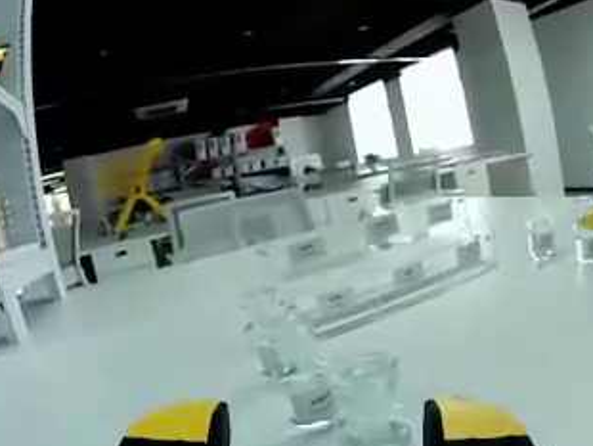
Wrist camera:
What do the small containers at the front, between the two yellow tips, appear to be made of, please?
They appear to be made of clear glass or plastic.
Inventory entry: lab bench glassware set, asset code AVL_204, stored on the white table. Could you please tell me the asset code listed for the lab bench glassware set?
The asset code listed for the set is AVL_204.
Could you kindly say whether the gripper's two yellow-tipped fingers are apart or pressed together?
They are apart.
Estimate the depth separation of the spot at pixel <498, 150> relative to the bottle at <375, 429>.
4.136 m
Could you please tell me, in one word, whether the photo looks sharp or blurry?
Blurry
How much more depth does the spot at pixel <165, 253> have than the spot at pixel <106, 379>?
2.017 m
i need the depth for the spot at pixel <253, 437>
0.299 m
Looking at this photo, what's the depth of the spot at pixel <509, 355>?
0.324 m
